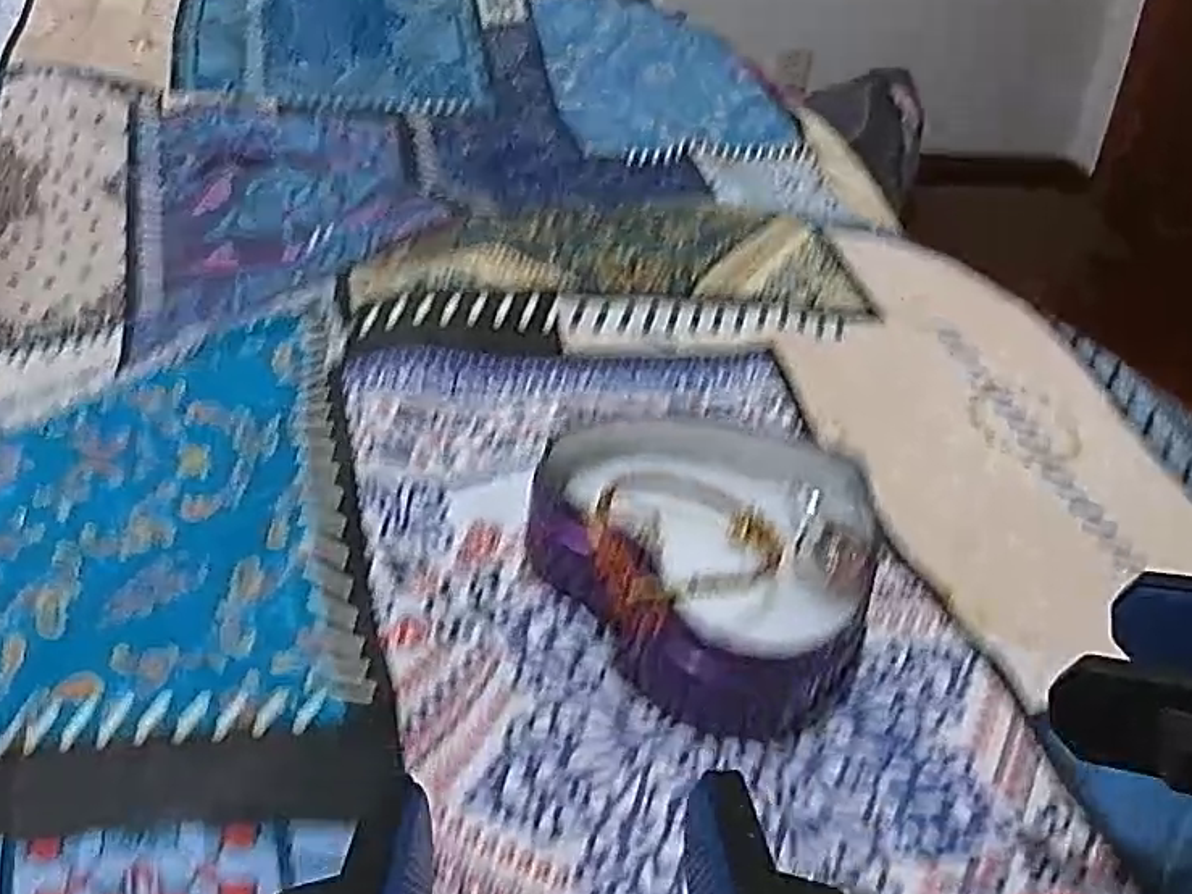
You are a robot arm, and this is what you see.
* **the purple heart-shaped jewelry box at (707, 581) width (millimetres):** 92
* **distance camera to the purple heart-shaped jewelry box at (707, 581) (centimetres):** 26
